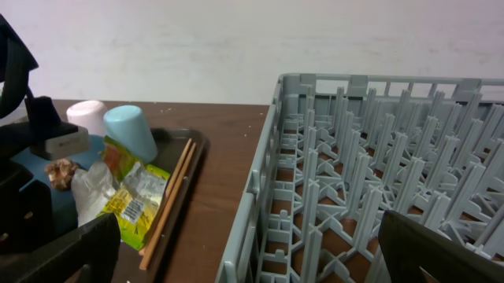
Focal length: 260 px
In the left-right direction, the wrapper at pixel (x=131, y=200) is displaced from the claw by 0.132 m to the left.
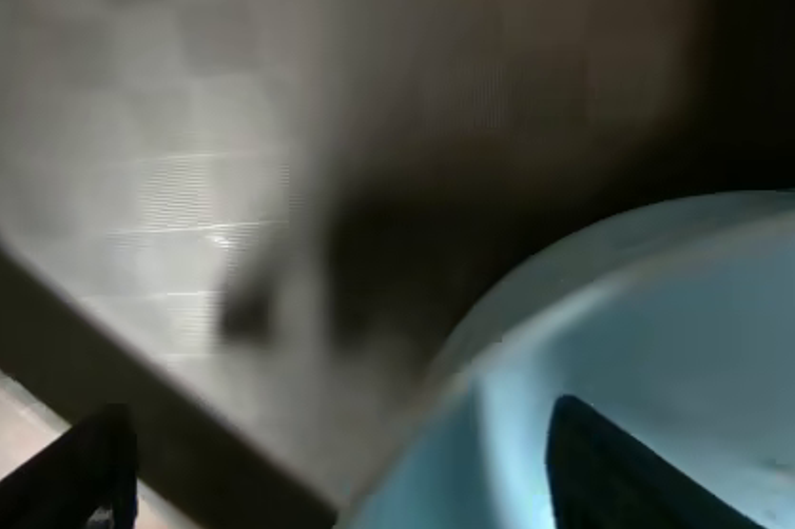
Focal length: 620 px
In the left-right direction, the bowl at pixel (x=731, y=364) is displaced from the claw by 0.065 m to the right.
